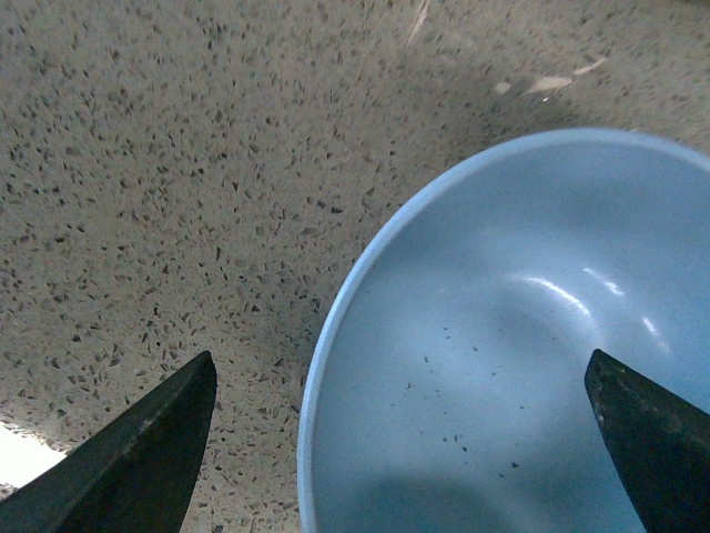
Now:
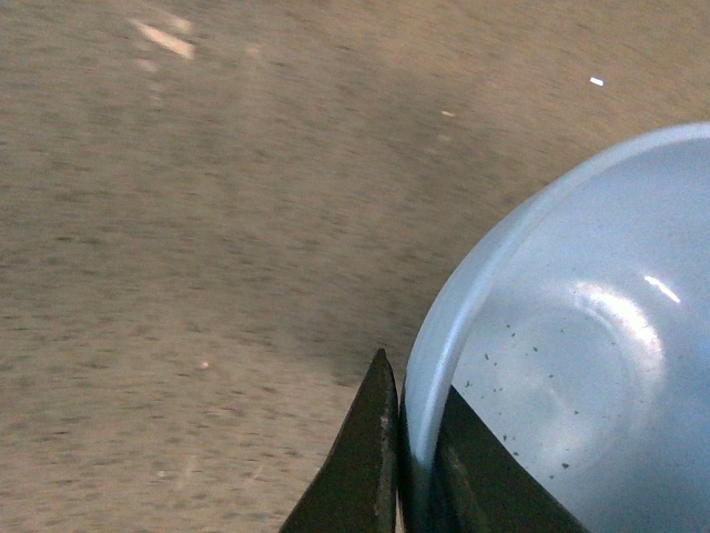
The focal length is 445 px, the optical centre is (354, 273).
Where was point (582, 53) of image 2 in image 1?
out of view
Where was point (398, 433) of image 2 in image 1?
on the gripper
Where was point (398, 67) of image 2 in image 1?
out of view
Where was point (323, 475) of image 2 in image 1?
on the gripper
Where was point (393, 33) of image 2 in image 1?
out of view
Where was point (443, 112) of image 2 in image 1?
out of view
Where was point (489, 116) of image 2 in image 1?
out of view
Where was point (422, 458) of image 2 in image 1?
on the gripper
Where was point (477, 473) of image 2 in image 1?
on the gripper
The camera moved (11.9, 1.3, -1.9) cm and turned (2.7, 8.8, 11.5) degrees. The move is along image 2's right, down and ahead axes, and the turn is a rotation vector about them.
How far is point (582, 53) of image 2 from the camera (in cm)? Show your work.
In image 1: out of view, so can't triangulate
Depth ≈ 27.5 cm
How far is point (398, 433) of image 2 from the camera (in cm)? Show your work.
In image 1: it moves with the camera, so can't triangulate
Depth ≈ 7.7 cm
